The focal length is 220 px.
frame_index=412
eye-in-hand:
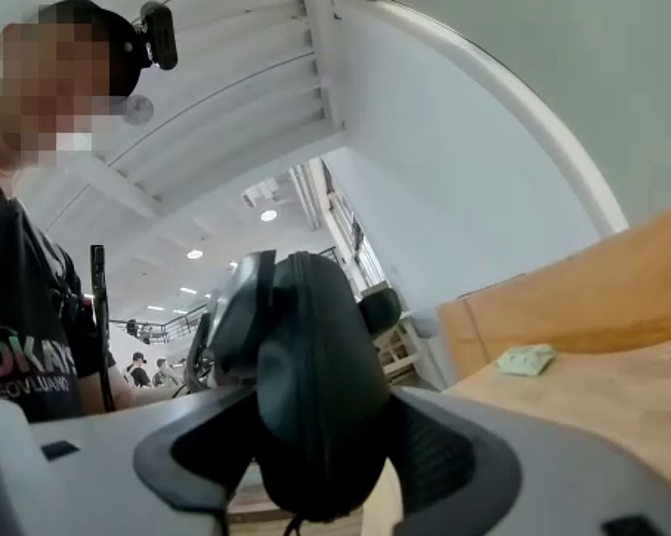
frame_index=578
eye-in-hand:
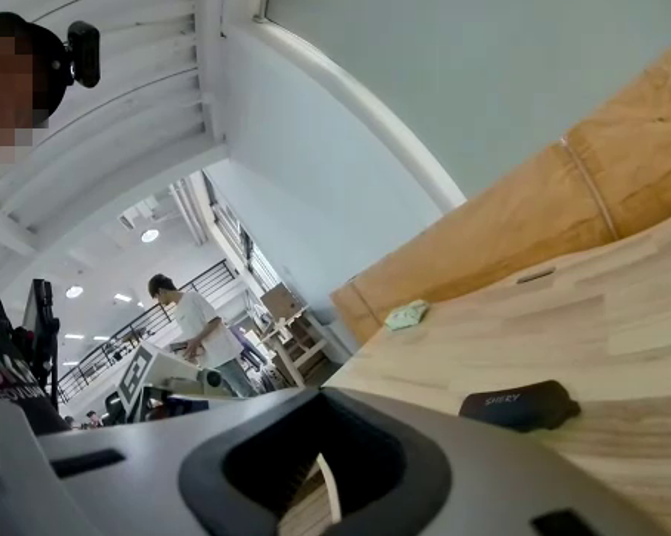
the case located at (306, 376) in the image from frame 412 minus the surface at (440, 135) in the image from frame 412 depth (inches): -30.6
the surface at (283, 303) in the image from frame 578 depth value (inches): 92.9
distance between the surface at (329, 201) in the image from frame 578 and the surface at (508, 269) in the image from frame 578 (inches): 36.1
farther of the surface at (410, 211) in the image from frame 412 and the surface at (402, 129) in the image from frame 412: surface at (410, 211) in the image from frame 412
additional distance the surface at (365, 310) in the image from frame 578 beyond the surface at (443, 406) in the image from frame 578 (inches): 41.1
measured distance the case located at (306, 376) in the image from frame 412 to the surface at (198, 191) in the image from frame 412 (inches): 86.2
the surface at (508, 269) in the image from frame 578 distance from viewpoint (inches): 24.3
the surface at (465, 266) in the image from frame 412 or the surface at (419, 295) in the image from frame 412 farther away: surface at (419, 295) in the image from frame 412
